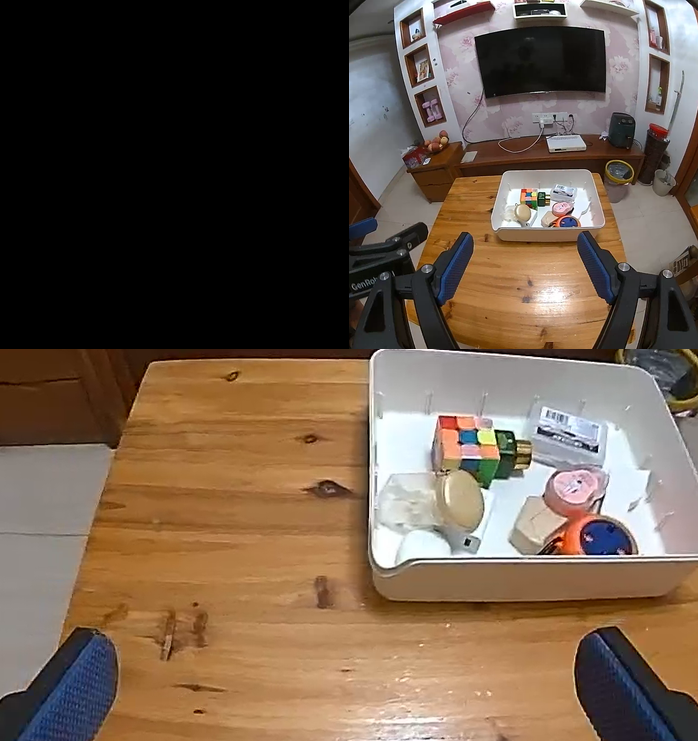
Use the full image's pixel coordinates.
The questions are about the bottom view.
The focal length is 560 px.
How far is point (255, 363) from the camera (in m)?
0.66
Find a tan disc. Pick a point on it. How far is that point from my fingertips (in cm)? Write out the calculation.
Where the fingertips would meet: pixel (340, 620), depth ~ 13.1 cm
Tan disc: pixel (460, 497), depth ~ 46.6 cm
Forward = object depth - fingertip depth = 46.6 - 13.1 = 33.5 cm
Right of the fingertips ~ 10.1 cm
Down from the fingertips ~ -1.6 cm
Distance = sqrt(forward**2 + right**2 + down**2) = sqrt(33.5**2 + 10.1**2 + (-1.6)**2) = 35.0 cm
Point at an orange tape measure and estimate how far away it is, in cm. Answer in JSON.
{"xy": [603, 538], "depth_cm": 46.4}
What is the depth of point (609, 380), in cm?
55.3
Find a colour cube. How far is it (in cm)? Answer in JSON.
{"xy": [465, 449], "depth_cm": 50.2}
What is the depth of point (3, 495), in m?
1.32
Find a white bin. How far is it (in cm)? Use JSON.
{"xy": [694, 495], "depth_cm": 44.4}
